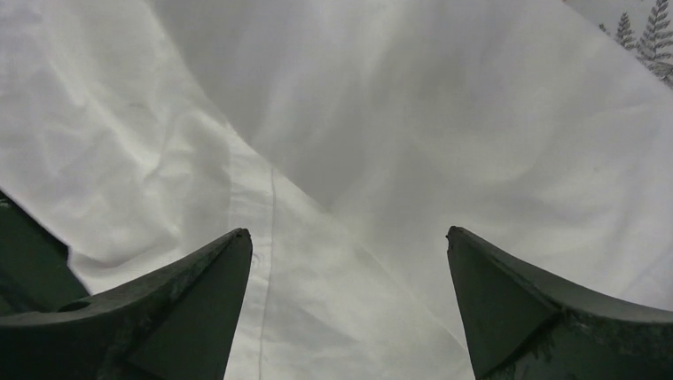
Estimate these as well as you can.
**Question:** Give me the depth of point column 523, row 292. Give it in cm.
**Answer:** 8.3

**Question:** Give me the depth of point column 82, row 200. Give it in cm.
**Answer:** 28.2

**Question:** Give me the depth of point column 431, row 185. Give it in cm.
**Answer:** 22.3

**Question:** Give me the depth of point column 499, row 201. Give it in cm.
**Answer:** 21.4

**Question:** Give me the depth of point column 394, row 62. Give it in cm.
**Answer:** 22.2

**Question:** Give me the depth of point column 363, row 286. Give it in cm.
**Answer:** 23.7

